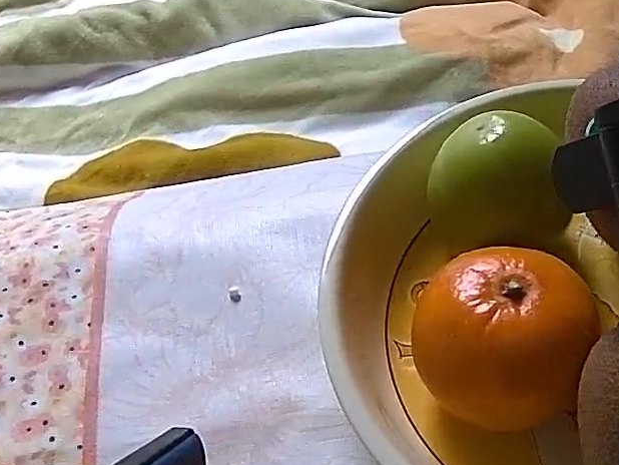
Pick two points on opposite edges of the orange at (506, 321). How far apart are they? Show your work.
Actual size ≈ 5.5 cm
Edges: (472, 423), (531, 249)
Apparent size = √((531 − 472)² + (423 − 249)²) = 184 px
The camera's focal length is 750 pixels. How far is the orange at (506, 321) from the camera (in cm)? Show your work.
Distance from the camera = focal length × actual size ÷ apparent size = 750 × 5.5 ÷ 184 = 22.4 cm
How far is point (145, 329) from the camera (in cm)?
27.7
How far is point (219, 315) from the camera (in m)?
0.28
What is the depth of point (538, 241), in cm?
25.7
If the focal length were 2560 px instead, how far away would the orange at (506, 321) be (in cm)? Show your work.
Distance from the camera = focal length × actual size ÷ apparent size = 2560 × 5.5 ÷ 184 = 76.5 cm
